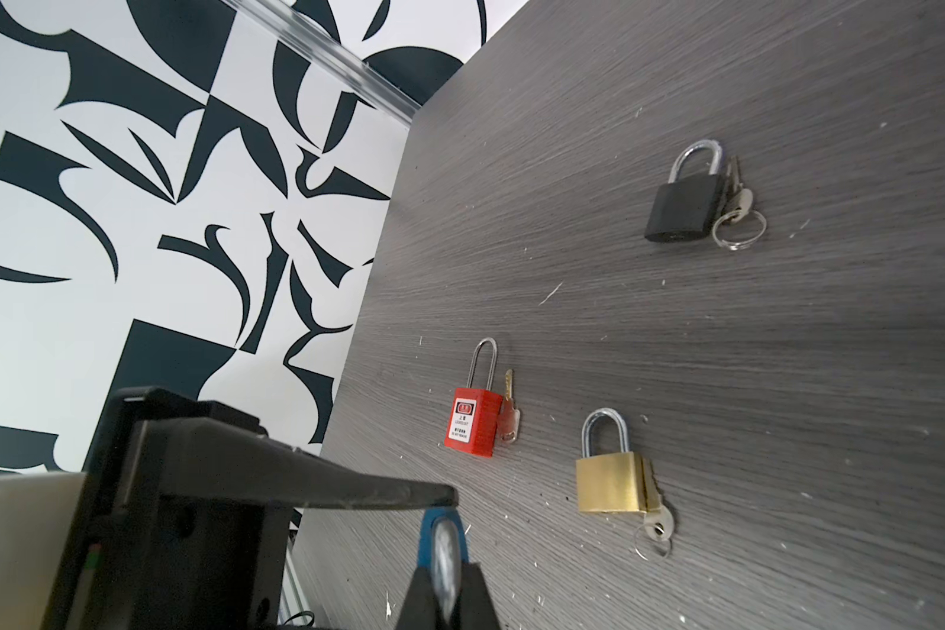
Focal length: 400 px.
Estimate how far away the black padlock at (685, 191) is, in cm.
20.3
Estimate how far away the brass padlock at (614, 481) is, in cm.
20.0
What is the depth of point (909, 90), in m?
0.16
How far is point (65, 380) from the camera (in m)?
0.54
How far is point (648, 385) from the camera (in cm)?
21.1
